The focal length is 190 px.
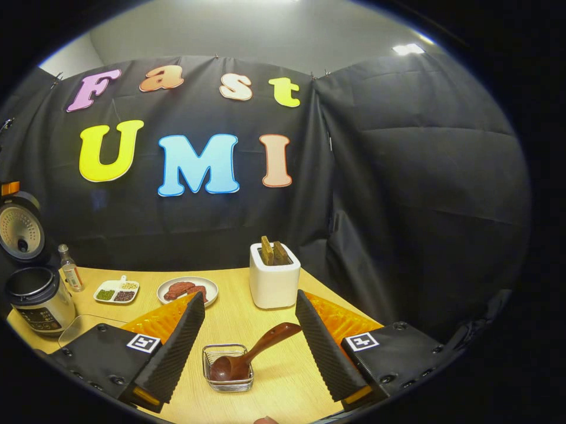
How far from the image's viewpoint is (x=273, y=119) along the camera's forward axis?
939mm

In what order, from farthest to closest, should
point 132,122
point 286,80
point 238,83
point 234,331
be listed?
point 286,80 → point 238,83 → point 132,122 → point 234,331

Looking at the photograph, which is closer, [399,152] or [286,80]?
[399,152]

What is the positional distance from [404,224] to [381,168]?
30.3 centimetres

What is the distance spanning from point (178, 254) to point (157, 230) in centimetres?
16.0

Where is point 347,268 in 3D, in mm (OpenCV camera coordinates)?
(341, 322, 882)

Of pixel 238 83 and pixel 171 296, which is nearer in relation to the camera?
pixel 171 296

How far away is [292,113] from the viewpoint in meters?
1.001

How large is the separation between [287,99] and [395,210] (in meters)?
0.937

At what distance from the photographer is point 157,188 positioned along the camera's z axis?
679mm

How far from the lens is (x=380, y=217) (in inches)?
31.34

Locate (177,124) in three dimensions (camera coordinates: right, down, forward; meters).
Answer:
(-0.475, -0.479, 0.687)

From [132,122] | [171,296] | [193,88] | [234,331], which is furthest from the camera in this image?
[193,88]

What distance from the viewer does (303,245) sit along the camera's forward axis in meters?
1.072

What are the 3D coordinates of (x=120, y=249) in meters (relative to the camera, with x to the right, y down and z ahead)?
(-0.728, 0.196, 0.597)

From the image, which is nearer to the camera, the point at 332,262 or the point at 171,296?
the point at 171,296

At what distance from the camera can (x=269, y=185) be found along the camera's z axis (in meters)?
0.949

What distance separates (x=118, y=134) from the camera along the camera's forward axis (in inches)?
21.05

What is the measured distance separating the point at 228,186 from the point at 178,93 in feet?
2.117

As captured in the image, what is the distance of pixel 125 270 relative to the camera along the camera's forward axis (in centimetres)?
61.3

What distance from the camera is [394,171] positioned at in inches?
28.25

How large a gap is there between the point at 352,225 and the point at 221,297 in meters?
0.739

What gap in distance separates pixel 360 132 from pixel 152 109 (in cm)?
105.2
